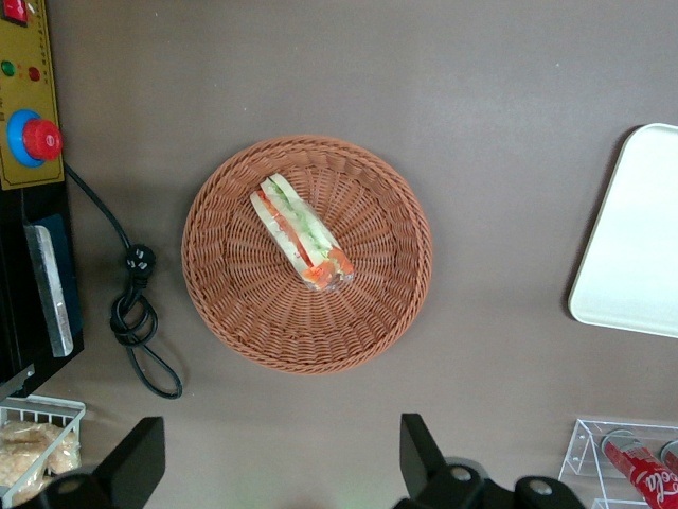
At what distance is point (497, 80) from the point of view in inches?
18.99

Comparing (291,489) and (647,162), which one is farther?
(291,489)

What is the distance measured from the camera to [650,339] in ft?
1.894

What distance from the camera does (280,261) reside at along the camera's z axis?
52.5 centimetres

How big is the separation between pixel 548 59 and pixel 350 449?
23.09 inches

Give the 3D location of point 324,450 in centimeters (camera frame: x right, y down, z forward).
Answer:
(-2.6, 28.9, 62.1)

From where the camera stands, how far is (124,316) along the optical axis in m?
0.545

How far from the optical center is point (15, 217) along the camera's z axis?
0.415 meters

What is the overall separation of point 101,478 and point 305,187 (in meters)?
0.422

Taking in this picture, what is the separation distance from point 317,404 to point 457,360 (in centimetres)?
21.2

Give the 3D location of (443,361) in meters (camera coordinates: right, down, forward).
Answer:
(0.144, 0.144, 0.583)

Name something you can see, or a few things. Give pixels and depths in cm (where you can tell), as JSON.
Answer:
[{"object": "looped black cable", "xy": [139, 319]}, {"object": "sandwich", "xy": [302, 234], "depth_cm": 42.4}, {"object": "cream tray", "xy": [636, 244], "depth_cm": 53.6}, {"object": "round reddish-brown woven basket", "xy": [228, 308], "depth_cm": 52.2}, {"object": "red stop button", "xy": [31, 139], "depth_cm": 41.1}]

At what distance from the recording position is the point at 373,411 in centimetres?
60.4

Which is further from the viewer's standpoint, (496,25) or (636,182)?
(636,182)

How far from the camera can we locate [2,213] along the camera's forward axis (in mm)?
396

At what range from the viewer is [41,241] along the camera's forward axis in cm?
42.1

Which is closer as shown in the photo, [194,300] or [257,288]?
[194,300]

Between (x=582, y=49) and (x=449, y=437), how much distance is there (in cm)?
54.5
